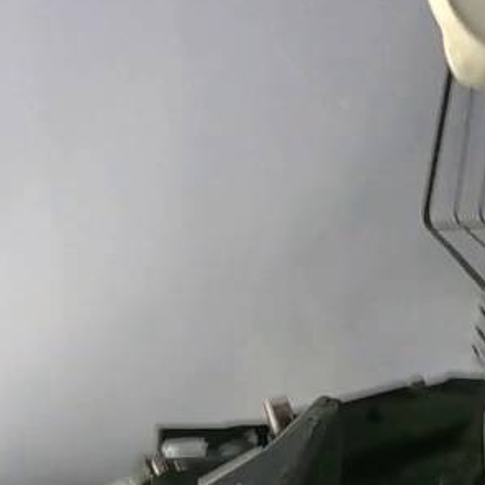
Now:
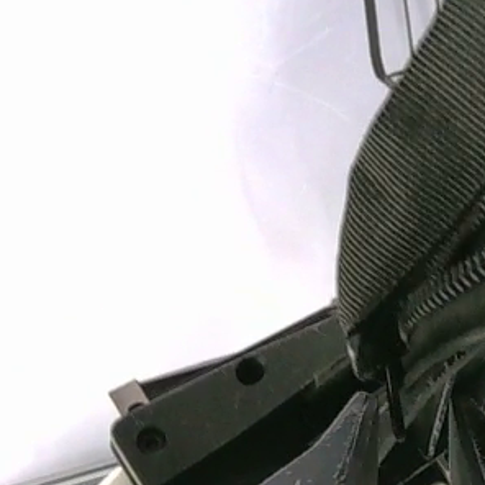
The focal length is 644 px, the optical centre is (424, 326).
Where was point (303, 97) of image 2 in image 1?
[358, 221]
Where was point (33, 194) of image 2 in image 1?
[112, 238]
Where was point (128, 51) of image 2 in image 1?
[233, 152]
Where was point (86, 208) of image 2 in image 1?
[150, 261]
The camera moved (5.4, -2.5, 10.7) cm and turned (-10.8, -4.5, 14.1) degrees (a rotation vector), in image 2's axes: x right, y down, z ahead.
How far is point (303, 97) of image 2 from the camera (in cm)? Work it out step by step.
In image 1: (358, 221)
Lens distortion: small
Without the rotation = (358, 221) rotated by (10.8, 4.5, -14.1) degrees = (367, 107)
Shift in x = 367 − 303 = 64 px
Pixels from centre = 367 − 424 = -57 px
Depth = (focal length × move right − pixels from centre × move ahead) ÷ shift = (644 × 5.4 − (-57) × 10.7) ÷ 64 = (3477.6 − (-609.9)) ÷ 64 = 4087.5 ÷ 64 = 63.9 cm
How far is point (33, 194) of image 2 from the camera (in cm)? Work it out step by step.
In image 1: (112, 238)
Lens distortion: too large to triangulate
Estimated depth ≈ 62.4 cm
